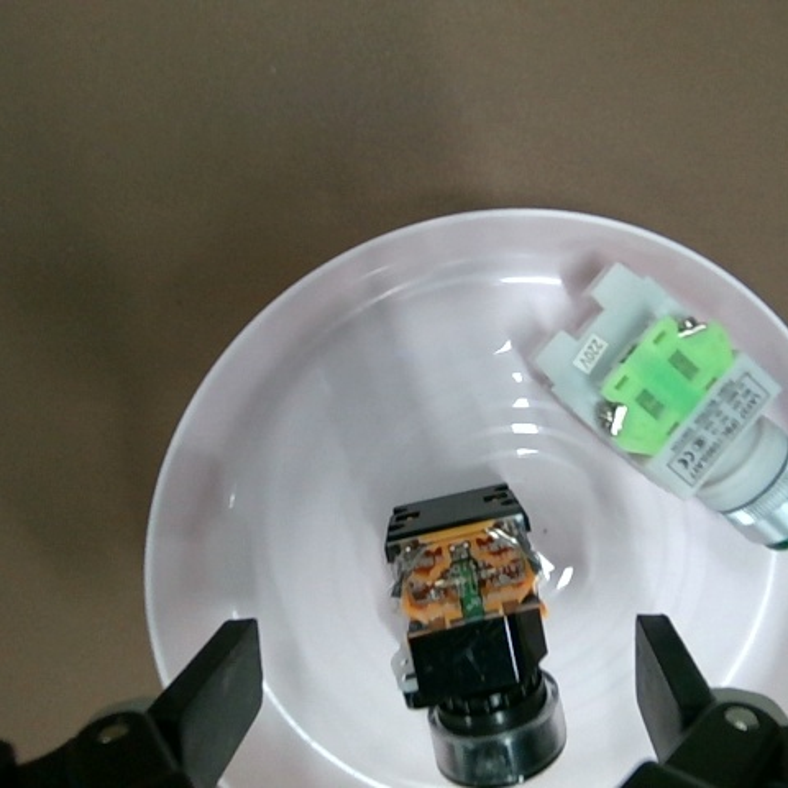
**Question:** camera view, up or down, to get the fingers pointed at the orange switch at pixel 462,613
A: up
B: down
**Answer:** A: up

